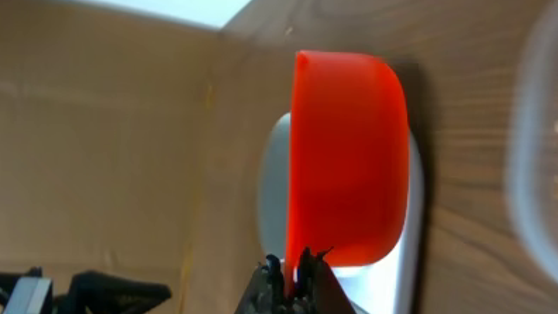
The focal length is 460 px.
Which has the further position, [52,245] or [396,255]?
[52,245]

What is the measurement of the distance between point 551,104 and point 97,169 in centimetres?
103.4

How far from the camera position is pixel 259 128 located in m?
0.72

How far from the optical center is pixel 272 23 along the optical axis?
72.6 centimetres

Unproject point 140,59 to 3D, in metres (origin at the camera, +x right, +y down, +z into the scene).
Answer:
(-0.333, -0.234, 1.087)

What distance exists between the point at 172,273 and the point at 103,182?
0.912ft

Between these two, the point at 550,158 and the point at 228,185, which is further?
the point at 228,185

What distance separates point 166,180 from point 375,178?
1.05 metres

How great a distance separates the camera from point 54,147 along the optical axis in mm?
1030

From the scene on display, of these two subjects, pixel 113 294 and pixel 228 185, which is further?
pixel 228 185

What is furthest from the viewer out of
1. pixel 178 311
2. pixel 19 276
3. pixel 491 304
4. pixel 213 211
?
pixel 178 311

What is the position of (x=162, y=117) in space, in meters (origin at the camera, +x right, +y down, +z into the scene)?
(-0.282, -0.097, 1.106)

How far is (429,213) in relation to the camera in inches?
13.02

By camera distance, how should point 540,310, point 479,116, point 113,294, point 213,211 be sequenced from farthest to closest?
point 213,211 > point 113,294 > point 479,116 > point 540,310

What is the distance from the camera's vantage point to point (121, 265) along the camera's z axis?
3.579 feet

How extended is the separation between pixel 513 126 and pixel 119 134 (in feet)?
3.14

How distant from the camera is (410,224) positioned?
1.065 ft

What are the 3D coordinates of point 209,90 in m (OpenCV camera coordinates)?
(-0.174, -0.166, 1.135)

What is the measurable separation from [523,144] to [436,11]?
0.664 feet

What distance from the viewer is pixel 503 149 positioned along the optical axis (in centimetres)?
27.2

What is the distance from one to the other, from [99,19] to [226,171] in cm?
50.1

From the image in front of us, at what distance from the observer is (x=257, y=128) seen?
739 millimetres

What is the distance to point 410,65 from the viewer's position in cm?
36.9
